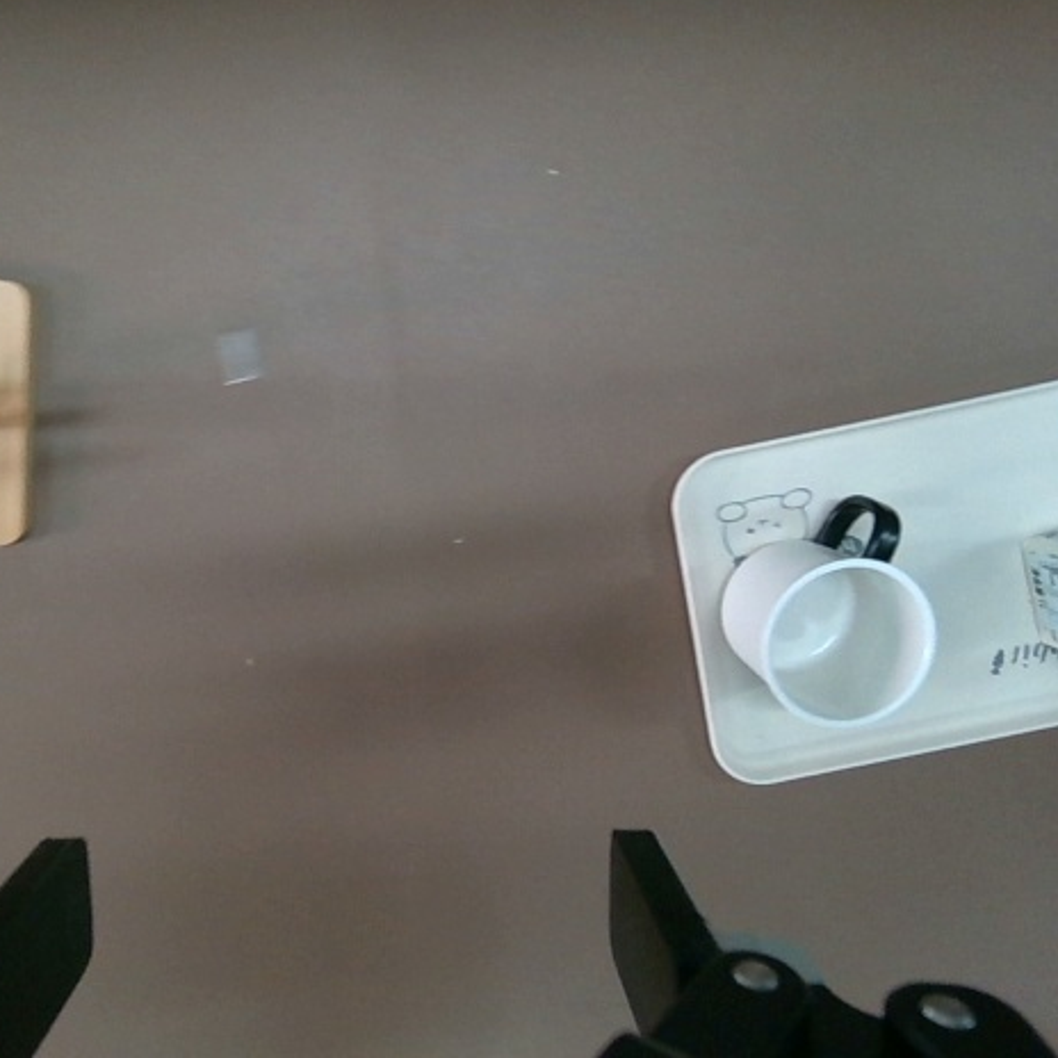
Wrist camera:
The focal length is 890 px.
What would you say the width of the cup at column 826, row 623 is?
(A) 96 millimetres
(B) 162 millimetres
A
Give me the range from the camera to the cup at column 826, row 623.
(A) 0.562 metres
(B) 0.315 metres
A
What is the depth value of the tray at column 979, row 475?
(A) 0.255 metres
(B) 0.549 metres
B
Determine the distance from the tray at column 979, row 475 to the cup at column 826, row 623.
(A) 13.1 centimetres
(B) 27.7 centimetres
A
